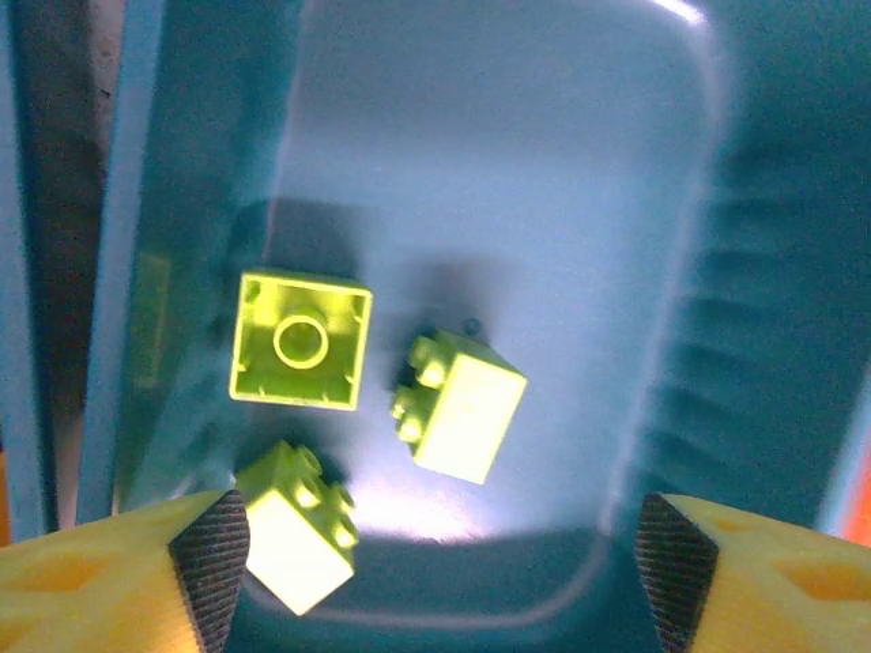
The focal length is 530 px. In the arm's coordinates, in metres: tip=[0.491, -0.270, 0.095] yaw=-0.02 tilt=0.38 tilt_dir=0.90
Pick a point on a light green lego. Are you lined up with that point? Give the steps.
Light green lego: at (455, 414)
Spot straight below the gripper: (399, 422)
Error right in the image ≈ 0.013 m
Error up in the image ≈ 0.004 m
Image right, in the arm's axes = (cos(yaw), sin(yaw)) = (cos(-0.02), sin(-0.02)) = (1.000, -0.020)
Image up, in the arm's axes = (-sin(yaw), cos(yaw)) = (0.020, 1.000)
Move = error right × image right + error up × image up = 0.013 × (1.000, -0.020) + 0.004 × (0.020, 1.000) = (0.013, 0.004) m
Target = tip + move = (0.491, -0.270) + (0.013, 0.004) = (0.504, -0.266) m
Length of the move = √(0.013² + 0.004²) = 0.014 m
Lined up (within 0.02 m)? 0.014 < 0.02, so yes
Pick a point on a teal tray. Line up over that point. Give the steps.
Teal tray: at (615, 189)
Spot straight below the gripper: (399, 422)
Error right in the image ≈ 0.073 m
Error up in the image ≈ 0.063 m
Image right, in the arm's axes = (cos(yaw), sin(yaw)) = (cos(-0.02), sin(-0.02)) = (1.000, -0.020)
Image up, in the arm's axes = (-sin(yaw), cos(yaw)) = (0.020, 1.000)
Move = error right × image right + error up × image up = 0.073 × (1.000, -0.020) + 0.063 × (0.020, 1.000) = (0.074, 0.062) m
Target = tip + move = (0.491, -0.270) + (0.074, 0.062) = (0.565, -0.208) m
Length of the move = √(0.074² + 0.062²) = 0.097 m
Lined up before the move (within 0.02 m)? 0.097 ≥ 0.02, so no
